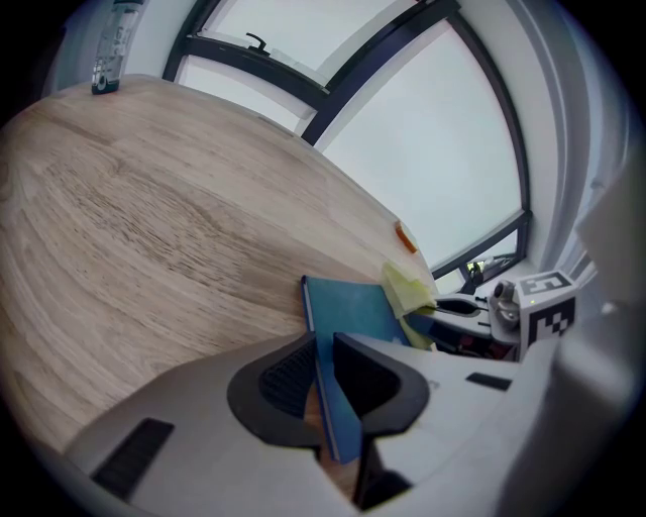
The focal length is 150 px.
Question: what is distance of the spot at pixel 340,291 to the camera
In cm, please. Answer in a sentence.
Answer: Seen from the camera, the spot at pixel 340,291 lies at a depth of 14.0 centimeters.

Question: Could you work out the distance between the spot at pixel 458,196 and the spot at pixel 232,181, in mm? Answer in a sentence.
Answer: From the spot at pixel 458,196 to the spot at pixel 232,181 it is 1312 millimeters.

